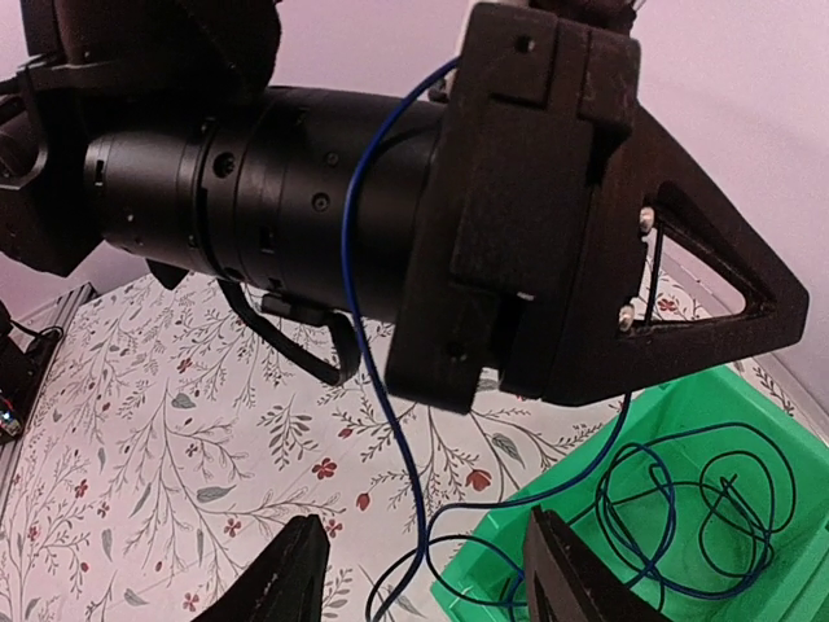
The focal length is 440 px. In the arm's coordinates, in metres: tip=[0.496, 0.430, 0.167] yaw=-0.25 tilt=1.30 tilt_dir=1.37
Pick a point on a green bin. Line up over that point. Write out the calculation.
Green bin: at (704, 391)
Where the gripper would land: (467, 611)
Error right in the image ≈ 0.134 m
Error up in the image ≈ 0.080 m
Image right, in the arm's axes = (cos(yaw), sin(yaw)) = (cos(-0.25), sin(-0.25)) = (0.969, -0.247)
Image up, in the arm's axes = (-sin(yaw), cos(yaw)) = (0.247, 0.969)
Move = error right × image right + error up × image up = 0.134 × (0.969, -0.247) + 0.080 × (0.247, 0.969) = (0.150, 0.044) m
Goal = tip + move = (0.496, 0.430) + (0.150, 0.044) = (0.646, 0.474) m
Distance to move = √(0.150² + 0.044²) = 0.156 m
Lined up before moving (within 0.02 m)? 0.156 ≥ 0.02, so no
